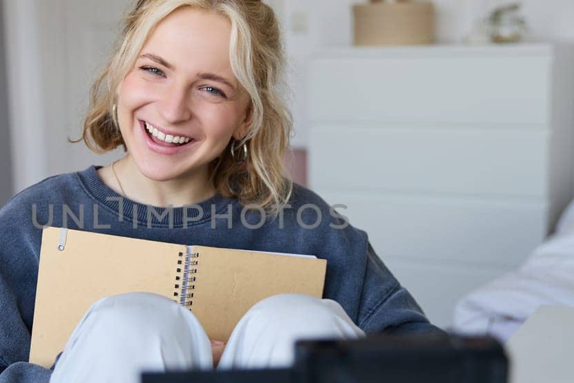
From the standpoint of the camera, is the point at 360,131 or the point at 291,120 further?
the point at 360,131

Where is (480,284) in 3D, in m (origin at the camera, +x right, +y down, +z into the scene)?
(0.60, 0.29, 3.17)

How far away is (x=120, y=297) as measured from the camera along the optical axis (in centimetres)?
85

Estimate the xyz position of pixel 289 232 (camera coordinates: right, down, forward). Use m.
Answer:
(0.00, 0.06, 1.34)

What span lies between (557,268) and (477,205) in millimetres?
942

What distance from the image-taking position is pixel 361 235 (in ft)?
4.43

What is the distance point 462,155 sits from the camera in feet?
10.3

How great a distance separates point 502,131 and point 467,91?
0.52ft

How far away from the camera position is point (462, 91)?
3.11 meters

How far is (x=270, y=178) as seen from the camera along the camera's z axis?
135 centimetres

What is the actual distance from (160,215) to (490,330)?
3.30 feet

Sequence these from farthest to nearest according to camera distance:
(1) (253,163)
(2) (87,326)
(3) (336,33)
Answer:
(3) (336,33) → (1) (253,163) → (2) (87,326)

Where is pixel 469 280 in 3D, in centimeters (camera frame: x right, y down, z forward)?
(57, 28, 319)

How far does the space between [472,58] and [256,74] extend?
1.88 meters

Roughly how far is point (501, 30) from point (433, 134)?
0.40 meters

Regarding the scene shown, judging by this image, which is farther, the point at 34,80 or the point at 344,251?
the point at 34,80

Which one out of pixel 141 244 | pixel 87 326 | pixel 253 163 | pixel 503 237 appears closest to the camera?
pixel 87 326

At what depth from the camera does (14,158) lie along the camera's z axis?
4.24 metres

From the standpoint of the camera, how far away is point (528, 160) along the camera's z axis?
121 inches

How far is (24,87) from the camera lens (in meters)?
4.22

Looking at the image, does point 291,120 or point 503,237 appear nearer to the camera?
point 291,120

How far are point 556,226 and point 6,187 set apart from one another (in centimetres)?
228

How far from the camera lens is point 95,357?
2.61 ft
